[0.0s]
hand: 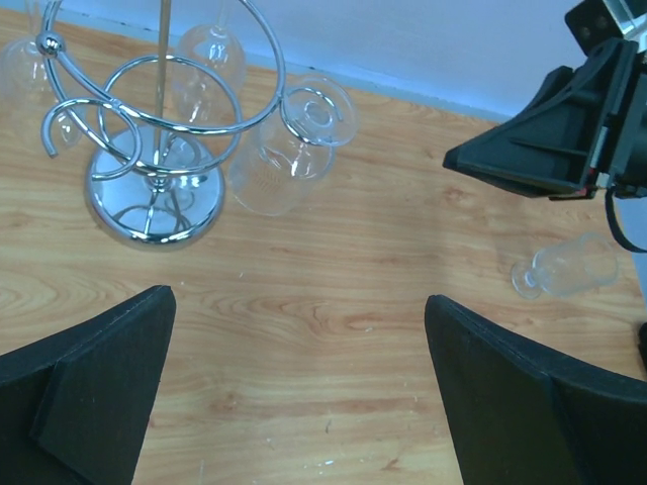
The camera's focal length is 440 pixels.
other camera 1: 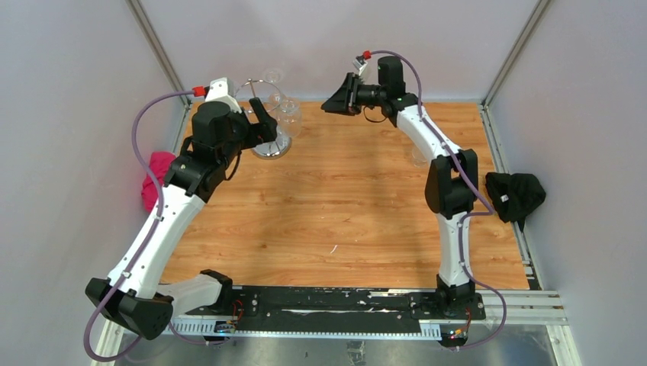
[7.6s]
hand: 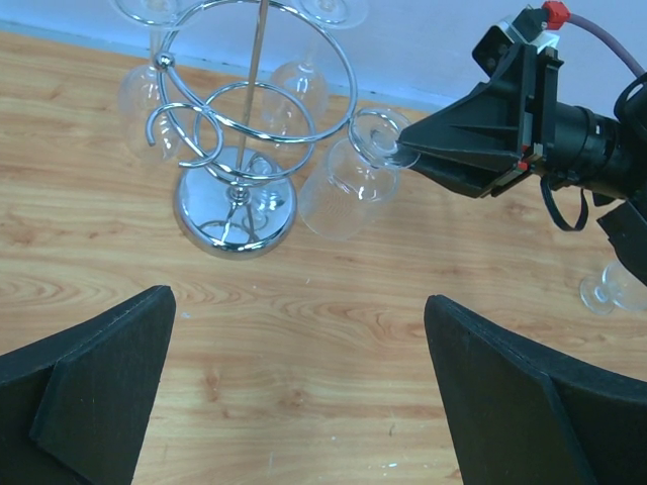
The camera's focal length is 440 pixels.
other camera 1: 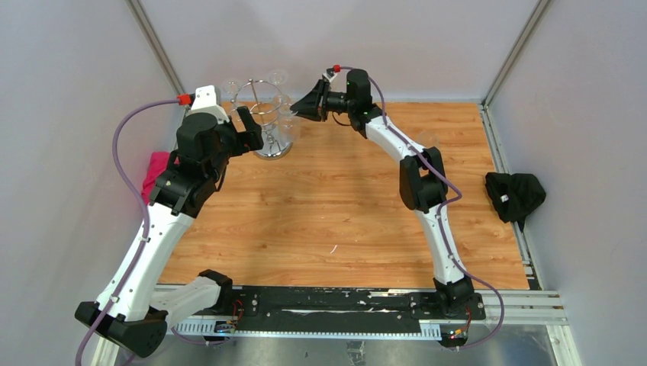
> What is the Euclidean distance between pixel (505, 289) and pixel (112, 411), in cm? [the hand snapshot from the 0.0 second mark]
around 61.2 centimetres
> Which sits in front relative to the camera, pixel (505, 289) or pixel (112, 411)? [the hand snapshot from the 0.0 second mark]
pixel (112, 411)
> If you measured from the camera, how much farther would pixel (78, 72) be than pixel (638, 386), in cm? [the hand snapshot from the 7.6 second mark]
around 46.4 centimetres
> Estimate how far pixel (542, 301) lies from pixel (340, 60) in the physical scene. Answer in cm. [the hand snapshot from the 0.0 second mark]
around 45.5 centimetres
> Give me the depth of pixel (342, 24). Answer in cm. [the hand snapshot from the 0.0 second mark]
around 57.5 centimetres
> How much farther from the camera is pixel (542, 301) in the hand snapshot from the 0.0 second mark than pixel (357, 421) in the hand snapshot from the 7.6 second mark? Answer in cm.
17.9 centimetres
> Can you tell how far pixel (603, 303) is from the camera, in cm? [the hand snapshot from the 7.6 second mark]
around 61.6 centimetres
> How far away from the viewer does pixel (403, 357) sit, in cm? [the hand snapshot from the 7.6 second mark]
around 51.5 centimetres
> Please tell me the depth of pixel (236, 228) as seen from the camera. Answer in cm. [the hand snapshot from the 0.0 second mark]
around 49.8 centimetres
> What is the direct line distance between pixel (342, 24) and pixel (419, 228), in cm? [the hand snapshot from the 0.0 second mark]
around 28.8 centimetres
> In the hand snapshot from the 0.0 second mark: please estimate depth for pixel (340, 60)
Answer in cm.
around 63.1 centimetres
